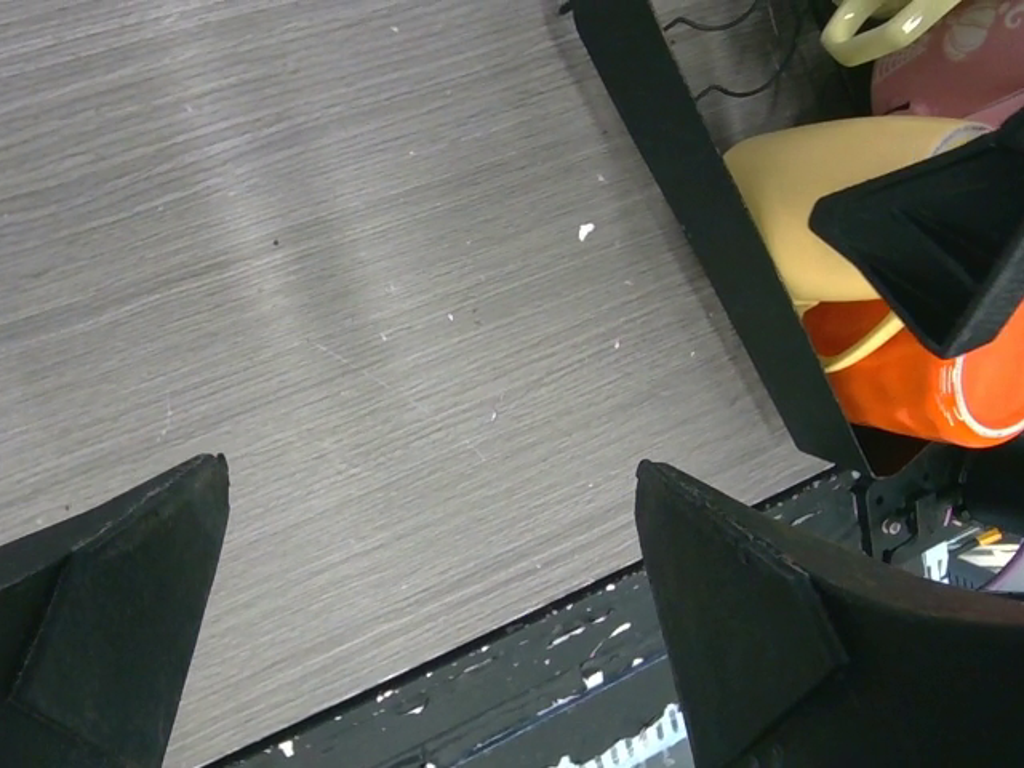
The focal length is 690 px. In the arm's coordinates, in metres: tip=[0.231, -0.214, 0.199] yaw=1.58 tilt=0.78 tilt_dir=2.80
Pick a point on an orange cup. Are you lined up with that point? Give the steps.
Orange cup: pixel (967, 400)
Where the gripper would land if it went straight down: (307, 370)
Gap right in the picture ≈ 0.272 m
Gap up in the picture ≈ -0.011 m
Picture right, in the arm's axes = (cos(yaw), sin(yaw)) = (cos(1.58), sin(1.58)) = (-0.009, 1.000)
Picture up, in the arm's axes = (-sin(yaw), cos(yaw)) = (-1.000, -0.009)
Move = gap right × picture right + gap up × picture up = 0.272 × (-0.009, 1.000) + (-0.011) × (-1.000, -0.009) = (0.009, 0.272) m
Target = tip + move = (0.231, -0.214) + (0.009, 0.272) = (0.240, 0.058) m
Length of the move = √(0.009² + 0.272²) = 0.272 m
Lined up (within 0.02 m)? 0.272 ≥ 0.02, so no
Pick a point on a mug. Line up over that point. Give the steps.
Mug: pixel (853, 47)
Where the gripper would land if it went straight down: (307, 370)
Gap right in the picture ≈ 0.241 m
Gap up in the picture ≈ 0.147 m
Picture right, in the arm's axes = (cos(yaw), sin(yaw)) = (cos(1.58), sin(1.58)) = (-0.009, 1.000)
Picture up, in the arm's axes = (-sin(yaw), cos(yaw)) = (-1.000, -0.009)
Move = gap right × picture right + gap up × picture up = 0.241 × (-0.009, 1.000) + 0.147 × (-1.000, -0.009) = (-0.149, 0.240) m
Target = tip + move = (0.231, -0.214) + (-0.149, 0.240) = (0.082, 0.026) m
Length of the move = √((-0.149)² + 0.240²) = 0.282 m
Already lined up (within 0.02 m)? 0.282 ≥ 0.02, so no
